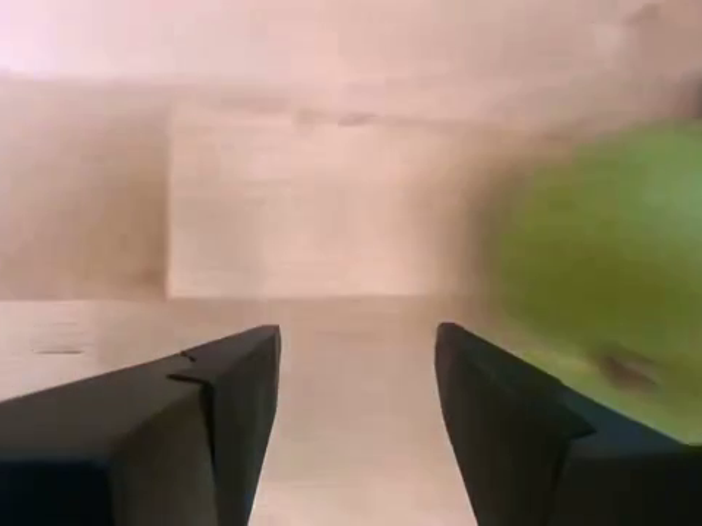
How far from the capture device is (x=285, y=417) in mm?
125

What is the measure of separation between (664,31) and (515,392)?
0.438 feet

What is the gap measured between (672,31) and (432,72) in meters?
0.08

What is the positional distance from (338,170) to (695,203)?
0.07 metres

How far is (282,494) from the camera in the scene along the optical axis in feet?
0.42

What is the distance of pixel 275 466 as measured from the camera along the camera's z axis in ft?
0.41

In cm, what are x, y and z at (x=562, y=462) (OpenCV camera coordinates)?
(2.5, 2.4, 5.9)

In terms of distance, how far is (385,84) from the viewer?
0.387 ft

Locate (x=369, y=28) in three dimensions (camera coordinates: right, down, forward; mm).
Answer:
(4, -56, 114)

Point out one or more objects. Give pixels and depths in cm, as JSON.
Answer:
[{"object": "blurred green-yellow fruit", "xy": [644, 278], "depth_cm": 9.7}]

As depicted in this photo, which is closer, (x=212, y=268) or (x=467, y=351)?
(x=467, y=351)

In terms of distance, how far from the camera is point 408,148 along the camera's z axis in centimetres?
12.4

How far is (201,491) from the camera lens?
58mm

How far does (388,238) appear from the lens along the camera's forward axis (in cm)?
12.6

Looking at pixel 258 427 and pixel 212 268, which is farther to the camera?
pixel 212 268

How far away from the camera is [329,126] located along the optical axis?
0.377 ft

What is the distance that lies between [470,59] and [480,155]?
2.5 centimetres
